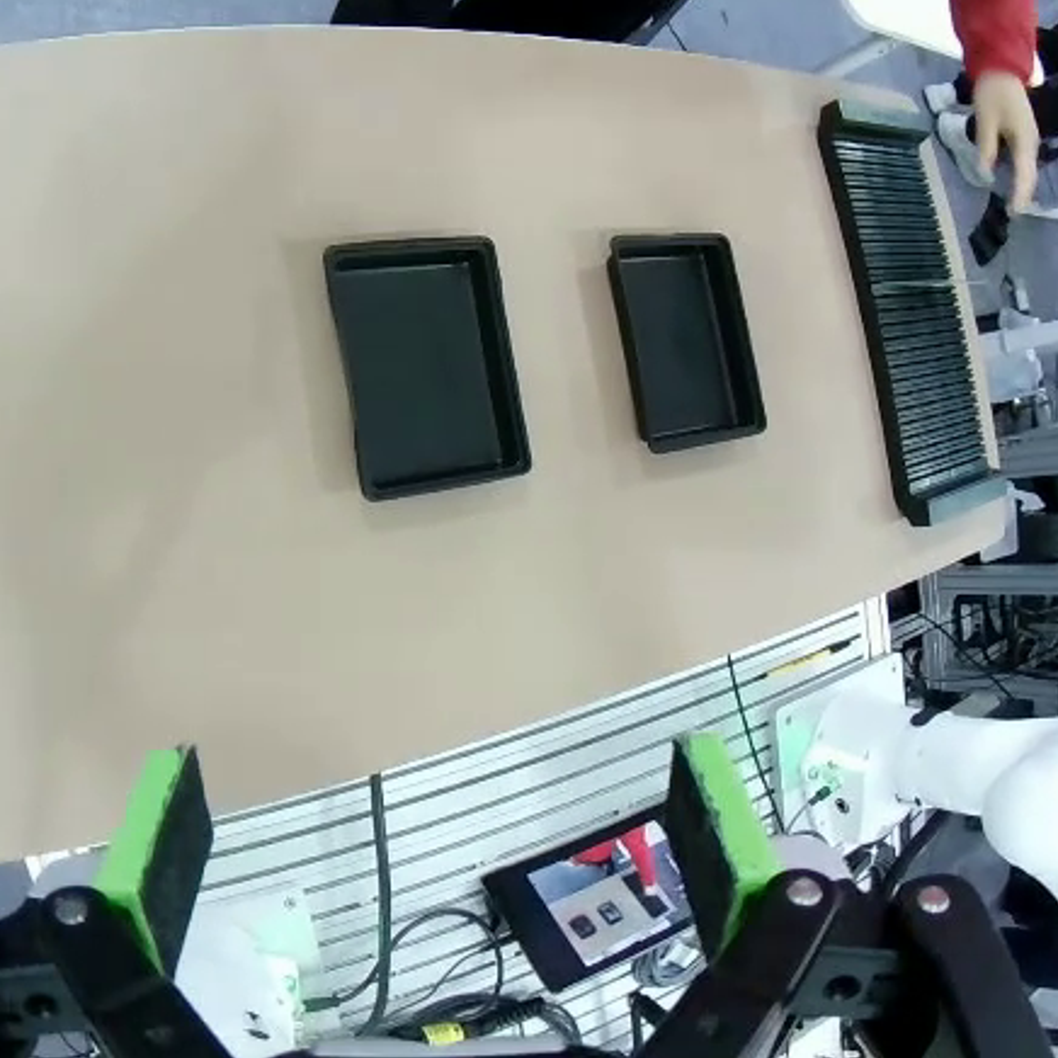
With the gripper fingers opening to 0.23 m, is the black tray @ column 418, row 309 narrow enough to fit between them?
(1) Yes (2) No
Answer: 1
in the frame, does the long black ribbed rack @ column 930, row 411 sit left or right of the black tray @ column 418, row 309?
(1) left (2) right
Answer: 2
